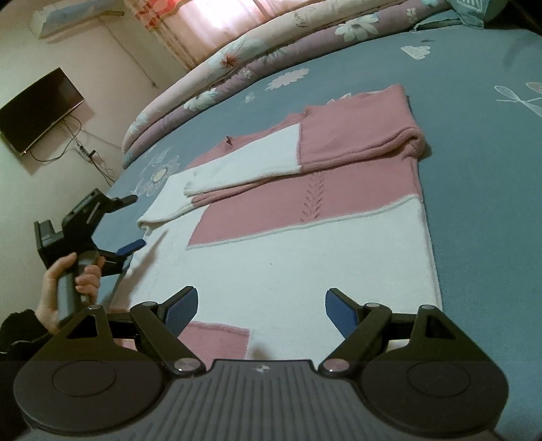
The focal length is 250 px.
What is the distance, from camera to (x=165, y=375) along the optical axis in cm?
5.4

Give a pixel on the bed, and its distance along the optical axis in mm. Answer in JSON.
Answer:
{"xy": [474, 170], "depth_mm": 168}

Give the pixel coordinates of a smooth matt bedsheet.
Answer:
[474, 153]

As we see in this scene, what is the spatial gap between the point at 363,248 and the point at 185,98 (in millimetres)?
1124

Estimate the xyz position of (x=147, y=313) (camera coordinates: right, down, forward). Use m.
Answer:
(-0.044, 0.031, 0.086)

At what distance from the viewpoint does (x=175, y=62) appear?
2133 millimetres

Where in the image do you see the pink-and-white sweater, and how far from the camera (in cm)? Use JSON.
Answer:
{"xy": [305, 237], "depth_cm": 23.2}

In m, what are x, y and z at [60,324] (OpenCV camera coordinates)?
(-0.252, 0.114, 0.225)

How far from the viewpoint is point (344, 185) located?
24.7 centimetres

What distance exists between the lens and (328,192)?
0.253m

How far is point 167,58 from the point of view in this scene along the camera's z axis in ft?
6.890

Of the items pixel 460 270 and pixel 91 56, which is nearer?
pixel 460 270

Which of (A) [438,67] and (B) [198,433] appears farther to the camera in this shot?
(A) [438,67]

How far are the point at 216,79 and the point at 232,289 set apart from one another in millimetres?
983

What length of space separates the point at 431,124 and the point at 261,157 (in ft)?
0.797

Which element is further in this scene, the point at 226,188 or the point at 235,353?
the point at 226,188

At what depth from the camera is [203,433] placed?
3.6 cm

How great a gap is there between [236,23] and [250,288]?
2.494m

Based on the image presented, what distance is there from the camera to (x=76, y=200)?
1.457 metres

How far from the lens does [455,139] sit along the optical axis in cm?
20.0
